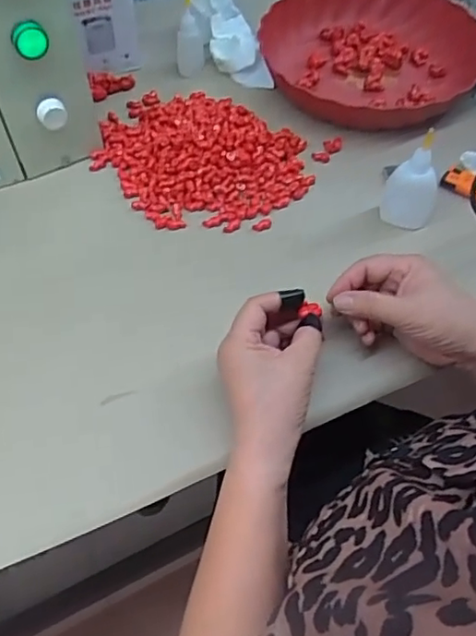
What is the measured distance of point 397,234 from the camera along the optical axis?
21.94 inches

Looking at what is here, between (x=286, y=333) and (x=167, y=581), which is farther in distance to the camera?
(x=167, y=581)

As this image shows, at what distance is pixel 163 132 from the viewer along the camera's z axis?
601mm

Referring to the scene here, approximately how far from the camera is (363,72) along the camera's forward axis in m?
0.69

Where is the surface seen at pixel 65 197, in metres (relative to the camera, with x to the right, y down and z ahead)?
(-0.175, -0.122, 0.584)

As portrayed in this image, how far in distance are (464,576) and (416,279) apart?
0.27 meters

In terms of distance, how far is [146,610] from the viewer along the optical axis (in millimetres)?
1020

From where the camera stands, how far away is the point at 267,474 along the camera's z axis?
15.19 inches

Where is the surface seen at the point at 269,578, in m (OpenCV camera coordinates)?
(0.019, 0.160, 0.356)

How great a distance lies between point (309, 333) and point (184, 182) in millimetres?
233

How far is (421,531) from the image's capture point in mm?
246

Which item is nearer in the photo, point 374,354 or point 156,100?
point 374,354

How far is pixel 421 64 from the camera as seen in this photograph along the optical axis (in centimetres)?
69.9

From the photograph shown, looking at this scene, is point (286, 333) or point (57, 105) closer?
point (286, 333)

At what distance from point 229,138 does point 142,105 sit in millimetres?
124

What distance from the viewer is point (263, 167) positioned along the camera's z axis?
0.59 meters

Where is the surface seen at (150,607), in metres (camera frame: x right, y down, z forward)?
(-0.155, 0.515, 1.022)

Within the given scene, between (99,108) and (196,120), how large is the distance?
0.12m

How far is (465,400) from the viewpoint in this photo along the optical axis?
742 mm

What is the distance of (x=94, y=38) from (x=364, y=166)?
331mm

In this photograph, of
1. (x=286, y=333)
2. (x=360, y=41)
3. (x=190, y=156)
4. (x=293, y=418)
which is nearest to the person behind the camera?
(x=293, y=418)

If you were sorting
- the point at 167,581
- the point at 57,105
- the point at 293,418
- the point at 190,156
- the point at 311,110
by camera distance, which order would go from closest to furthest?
the point at 293,418 < the point at 57,105 < the point at 190,156 < the point at 311,110 < the point at 167,581

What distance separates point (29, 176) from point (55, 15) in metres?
0.15
